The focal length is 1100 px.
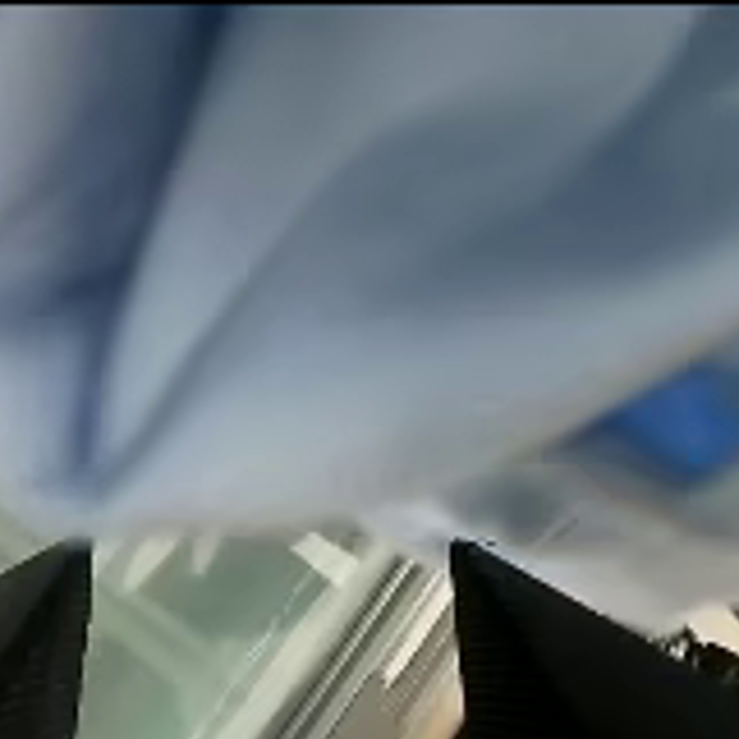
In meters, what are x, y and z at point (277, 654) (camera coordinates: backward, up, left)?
(-0.356, -0.093, 0.030)

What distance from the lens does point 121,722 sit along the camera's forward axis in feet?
0.92

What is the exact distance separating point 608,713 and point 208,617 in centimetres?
23.2

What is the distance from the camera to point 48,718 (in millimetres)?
96

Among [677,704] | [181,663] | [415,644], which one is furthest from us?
[415,644]

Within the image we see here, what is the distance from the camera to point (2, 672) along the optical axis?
8.1 centimetres

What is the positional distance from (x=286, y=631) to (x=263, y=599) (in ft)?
0.11

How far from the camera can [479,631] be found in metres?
0.10

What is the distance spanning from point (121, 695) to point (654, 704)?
21.9 centimetres

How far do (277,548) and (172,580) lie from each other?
5.2cm

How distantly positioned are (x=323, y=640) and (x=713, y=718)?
0.32 meters

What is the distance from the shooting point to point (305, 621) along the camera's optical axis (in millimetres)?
364

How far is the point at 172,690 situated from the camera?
299 millimetres

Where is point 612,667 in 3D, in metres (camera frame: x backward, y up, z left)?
(-0.086, -0.023, -0.019)

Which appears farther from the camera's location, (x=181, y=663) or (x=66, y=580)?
(x=181, y=663)

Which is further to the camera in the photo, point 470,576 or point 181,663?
point 181,663

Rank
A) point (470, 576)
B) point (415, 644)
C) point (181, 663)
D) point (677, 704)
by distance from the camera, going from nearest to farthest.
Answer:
point (677, 704)
point (470, 576)
point (181, 663)
point (415, 644)

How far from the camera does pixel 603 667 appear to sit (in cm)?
8.6

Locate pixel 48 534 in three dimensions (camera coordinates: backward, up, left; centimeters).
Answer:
(-21.2, -3.3, 6.3)

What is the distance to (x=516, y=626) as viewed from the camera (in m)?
0.09

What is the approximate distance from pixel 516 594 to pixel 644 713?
22 mm

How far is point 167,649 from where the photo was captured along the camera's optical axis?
285mm

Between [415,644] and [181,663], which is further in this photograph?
[415,644]
